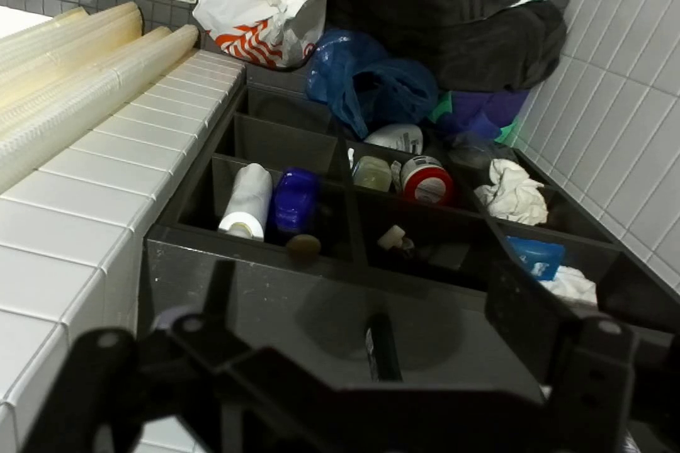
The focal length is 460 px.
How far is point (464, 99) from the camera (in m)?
1.308
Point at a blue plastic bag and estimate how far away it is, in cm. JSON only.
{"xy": [376, 89], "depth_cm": 110.4}
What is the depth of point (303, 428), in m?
0.076
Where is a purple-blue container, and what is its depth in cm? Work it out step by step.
Pixel: (292, 199)
Endpoints: (287, 233), (300, 169)
Span in pixels = √((300 − 287)² + (233 − 169)²) = 65 px
Actual span ≈ 11.5 cm
Depth = focal length × actual span ÷ span in pixels = 460 × 11.5 ÷ 65 = 81.4 cm
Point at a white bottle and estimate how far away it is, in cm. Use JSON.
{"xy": [242, 224], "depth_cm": 63.3}
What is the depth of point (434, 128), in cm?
133.8
